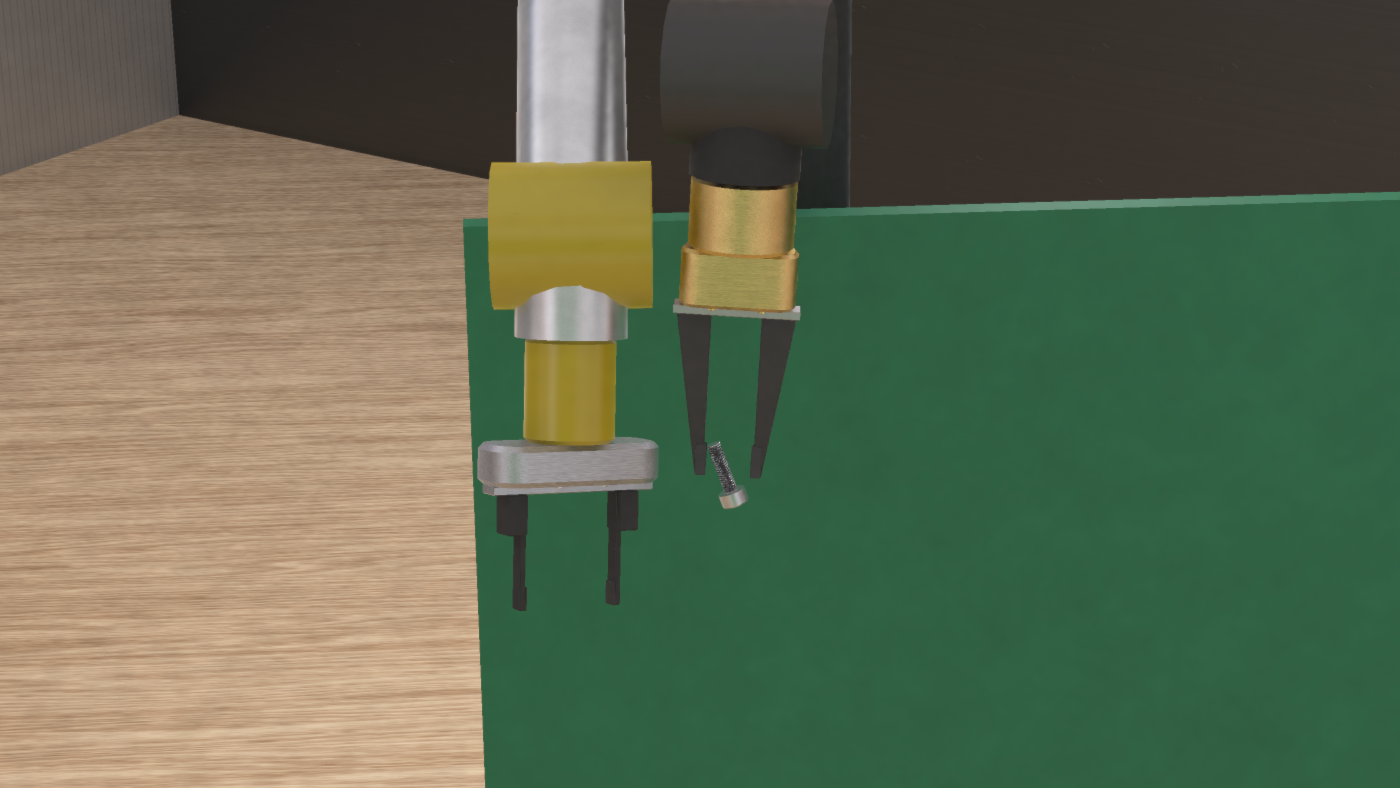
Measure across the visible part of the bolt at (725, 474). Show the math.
Actual size ≈ 4.7 cm
Edges: (713, 442), (737, 506)
Size in pixels = √((737 - 713)² + (506 - 442)²) = 68 px
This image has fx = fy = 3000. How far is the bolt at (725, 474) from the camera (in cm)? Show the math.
Distance = focal length × actual size / size in pixels = 3000 × 4.7 / 68 = 207.4 cm
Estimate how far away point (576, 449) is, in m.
2.042
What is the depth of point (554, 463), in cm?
203.3
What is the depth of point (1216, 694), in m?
2.492
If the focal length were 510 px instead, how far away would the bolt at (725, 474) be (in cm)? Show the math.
Distance = focal length × actual size / size in pixels = 510 × 4.7 / 68 = 35.2 cm
